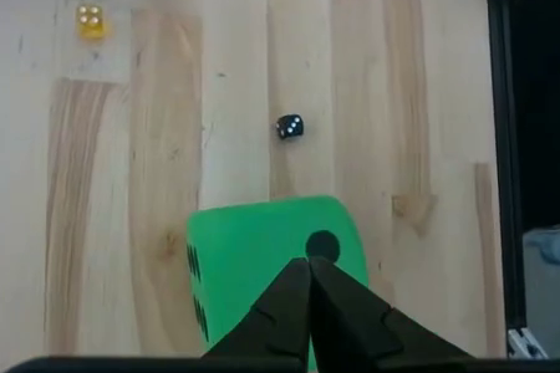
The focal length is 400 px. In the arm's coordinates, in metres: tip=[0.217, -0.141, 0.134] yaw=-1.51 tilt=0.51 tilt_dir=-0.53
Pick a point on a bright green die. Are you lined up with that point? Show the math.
Bright green die: at (248, 239)
Spot straight below the gripper: (249, 255)
Gap right in the picture ~ -0.001 m
Gap up in the picture ~ 0.007 m
Picture right, in the arm's axes = (cos(yaw), sin(yaw)) = (cos(-1.51), sin(-1.51)) = (0.061, -0.998)
Picture up, in the arm's axes = (-sin(yaw), cos(yaw)) = (0.998, 0.061)
Move = gap right * picture right + gap up * picture up = -0.001 * (0.061, -0.998) + 0.007 * (0.998, 0.061) = (0.007, 0.001) m
New position = tip + move = (0.217, -0.141) + (0.007, 0.001) = (0.224, -0.140) m
Distance to move = sqrt(0.007**2 + 0.001**2) = 0.007 m
Lined up (within 0.02 m)? 0.007 < 0.02, so yes
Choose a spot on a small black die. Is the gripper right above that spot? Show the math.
Small black die: at (289, 124)
Spot straight below the gripper: (249, 255)
Gap right in the picture ~ 0.041 m
Gap up in the picture ~ 0.078 m
Picture right, in the arm's axes = (cos(yaw), sin(yaw)) = (cos(-1.51), sin(-1.51)) = (0.061, -0.998)
Picture up, in the arm's axes = (-sin(yaw), cos(yaw)) = (0.998, 0.061)
Move = gap right * picture right + gap up * picture up = 0.041 * (0.061, -0.998) + 0.078 * (0.998, 0.061) = (0.080, -0.036) m
New position = tip + move = (0.217, -0.141) + (0.080, -0.036) = (0.297, -0.177) m
Distance to move = sqrt(0.080**2 + (-0.036)**2) = 0.088 m
Lined up (within 0.02 m)? 0.088 >= 0.02, so no
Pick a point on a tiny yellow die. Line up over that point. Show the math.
Tiny yellow die: at (90, 21)
Spot straight below the gripper: (249, 255)
Gap right in the picture ~ -0.079 m
Gap up in the picture ~ 0.135 m
Picture right, in the arm's axes = (cos(yaw), sin(yaw)) = (cos(-1.51), sin(-1.51)) = (0.061, -0.998)
Picture up, in the arm's axes = (-sin(yaw), cos(yaw)) = (0.998, 0.061)
Move = gap right * picture right + gap up * picture up = -0.079 * (0.061, -0.998) + 0.135 * (0.998, 0.061) = (0.130, 0.087) m
New position = tip + move = (0.217, -0.141) + (0.130, 0.087) = (0.347, -0.054) m
Distance to move = sqrt(0.130**2 + 0.087**2) = 0.156 m
Lined up before the move (within 0.02 m)? 0.156 >= 0.02, so no
